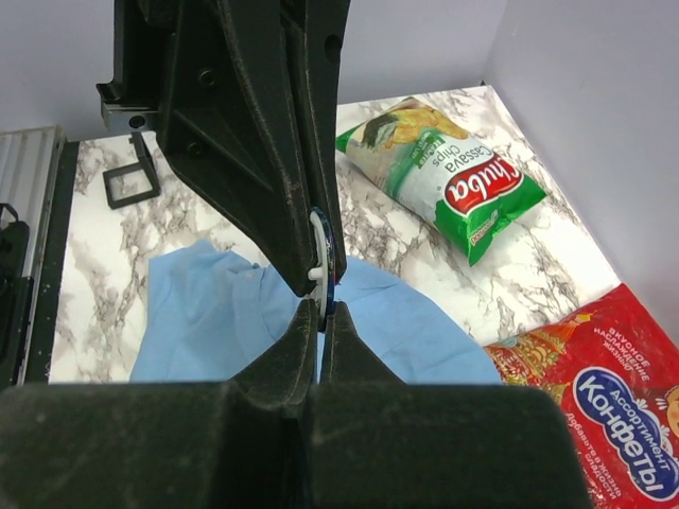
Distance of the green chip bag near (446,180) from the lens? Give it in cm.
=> 51.7 centimeters.
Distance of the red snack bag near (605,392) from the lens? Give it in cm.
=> 42.5 centimeters.
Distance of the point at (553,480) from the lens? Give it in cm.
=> 2.9 centimeters.
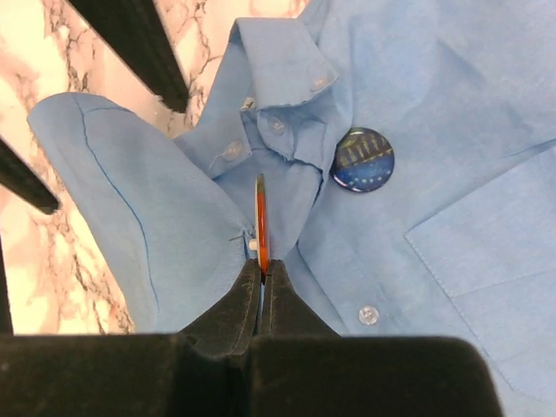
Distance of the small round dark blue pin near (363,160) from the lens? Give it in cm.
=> 24.1 centimeters.
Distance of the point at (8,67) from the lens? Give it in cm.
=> 34.1 centimeters.
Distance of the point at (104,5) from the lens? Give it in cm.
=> 11.0 centimeters.
